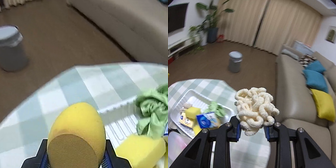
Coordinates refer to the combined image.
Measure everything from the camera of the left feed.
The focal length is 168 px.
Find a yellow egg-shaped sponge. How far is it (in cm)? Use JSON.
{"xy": [77, 143], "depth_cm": 9.0}
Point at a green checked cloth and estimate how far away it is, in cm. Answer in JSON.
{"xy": [49, 105], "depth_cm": 34.0}
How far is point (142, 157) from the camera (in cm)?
19.8
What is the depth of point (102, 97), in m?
0.343
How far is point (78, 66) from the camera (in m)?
1.096
